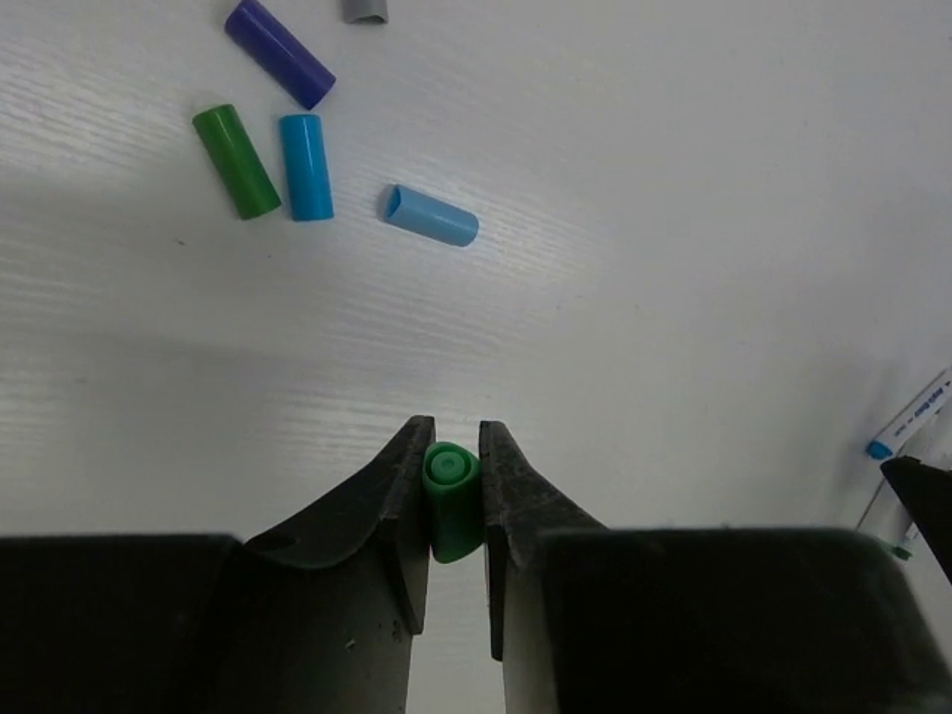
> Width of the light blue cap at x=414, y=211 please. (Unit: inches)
around 0.5 in
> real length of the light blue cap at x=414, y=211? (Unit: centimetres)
around 3.1 cm
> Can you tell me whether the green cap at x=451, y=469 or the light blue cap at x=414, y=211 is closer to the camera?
the green cap
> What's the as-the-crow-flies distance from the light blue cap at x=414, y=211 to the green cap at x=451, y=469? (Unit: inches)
around 4.0 in
